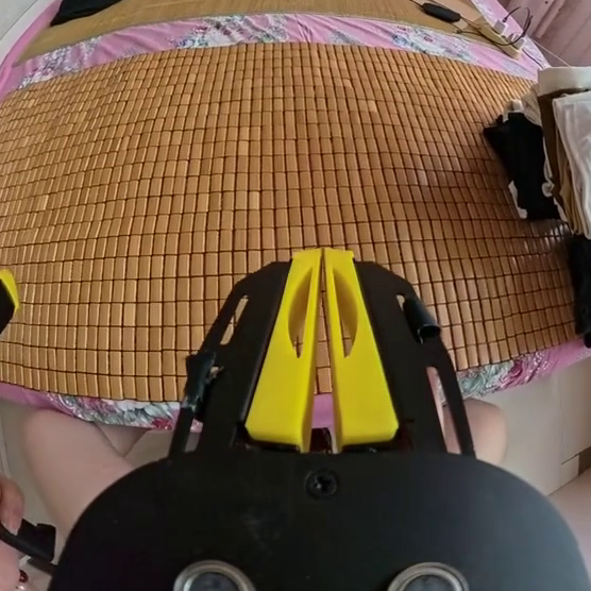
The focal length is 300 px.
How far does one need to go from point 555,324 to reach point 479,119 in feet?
1.762

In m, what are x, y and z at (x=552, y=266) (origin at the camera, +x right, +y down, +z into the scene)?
(0.566, -0.044, 0.505)

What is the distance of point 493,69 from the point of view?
2.097 ft

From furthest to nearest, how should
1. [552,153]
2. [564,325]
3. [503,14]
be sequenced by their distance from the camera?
1. [503,14]
2. [564,325]
3. [552,153]

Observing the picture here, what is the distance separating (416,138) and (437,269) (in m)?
0.303

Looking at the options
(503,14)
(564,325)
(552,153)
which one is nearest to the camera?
(552,153)

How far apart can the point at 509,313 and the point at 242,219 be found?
0.531 metres

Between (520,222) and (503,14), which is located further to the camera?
(503,14)

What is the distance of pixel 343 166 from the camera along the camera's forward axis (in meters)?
0.533

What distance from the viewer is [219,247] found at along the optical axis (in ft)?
1.616

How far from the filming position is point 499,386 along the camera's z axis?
471mm

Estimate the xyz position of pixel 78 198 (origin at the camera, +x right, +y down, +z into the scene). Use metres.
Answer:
(-0.452, -0.179, 0.503)

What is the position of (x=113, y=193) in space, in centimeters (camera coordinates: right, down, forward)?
(-36.3, -18.4, 50.6)

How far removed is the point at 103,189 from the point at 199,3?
0.766m

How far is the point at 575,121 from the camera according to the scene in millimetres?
275

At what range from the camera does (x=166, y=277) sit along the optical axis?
47.8 centimetres

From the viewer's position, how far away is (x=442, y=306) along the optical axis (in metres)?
0.481

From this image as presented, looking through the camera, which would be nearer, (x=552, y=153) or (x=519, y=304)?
(x=552, y=153)

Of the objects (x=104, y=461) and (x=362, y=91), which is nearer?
(x=104, y=461)

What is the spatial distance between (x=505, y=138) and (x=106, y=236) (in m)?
0.846

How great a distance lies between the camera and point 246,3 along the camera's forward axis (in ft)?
2.170

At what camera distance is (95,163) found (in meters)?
0.518

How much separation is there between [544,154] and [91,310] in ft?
2.936
